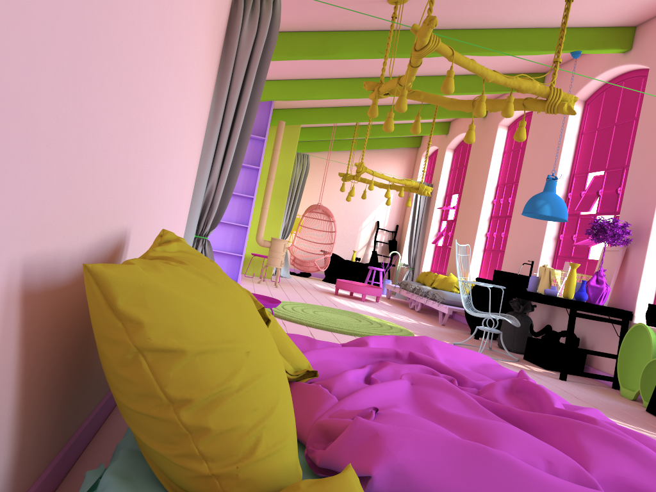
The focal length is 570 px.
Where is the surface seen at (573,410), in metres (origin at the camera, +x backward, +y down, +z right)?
(-2.39, 0.66, 1.04)

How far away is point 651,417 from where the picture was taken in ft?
15.4

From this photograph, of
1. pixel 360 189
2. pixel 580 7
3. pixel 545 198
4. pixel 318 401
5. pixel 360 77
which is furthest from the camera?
pixel 360 189

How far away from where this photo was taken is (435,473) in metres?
1.53

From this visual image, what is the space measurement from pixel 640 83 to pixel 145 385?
7316 millimetres

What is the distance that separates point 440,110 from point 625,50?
4.09 metres

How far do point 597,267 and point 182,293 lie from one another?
20.4 ft

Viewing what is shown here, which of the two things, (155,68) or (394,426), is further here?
(155,68)

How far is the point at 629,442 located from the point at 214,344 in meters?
1.43

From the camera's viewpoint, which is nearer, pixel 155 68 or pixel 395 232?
pixel 155 68

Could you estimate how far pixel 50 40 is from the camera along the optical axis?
106 cm

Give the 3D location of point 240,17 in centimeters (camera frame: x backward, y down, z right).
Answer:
(-437, -181, -67)

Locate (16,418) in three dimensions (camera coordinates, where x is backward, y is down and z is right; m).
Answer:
(-1.28, 0.37, -0.70)

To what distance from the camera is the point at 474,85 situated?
8571 mm

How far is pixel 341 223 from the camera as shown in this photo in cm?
1470

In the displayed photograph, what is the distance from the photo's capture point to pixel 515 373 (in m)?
3.18

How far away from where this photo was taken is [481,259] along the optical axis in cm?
1020

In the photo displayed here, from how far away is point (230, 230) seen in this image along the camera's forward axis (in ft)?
30.0

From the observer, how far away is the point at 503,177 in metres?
10.0

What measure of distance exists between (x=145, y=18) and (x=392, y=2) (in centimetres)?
421

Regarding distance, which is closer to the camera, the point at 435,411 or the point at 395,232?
the point at 435,411

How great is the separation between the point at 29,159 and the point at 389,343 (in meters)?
2.19

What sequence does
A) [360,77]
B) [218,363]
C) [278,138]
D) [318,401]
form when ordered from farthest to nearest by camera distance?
[278,138]
[360,77]
[318,401]
[218,363]
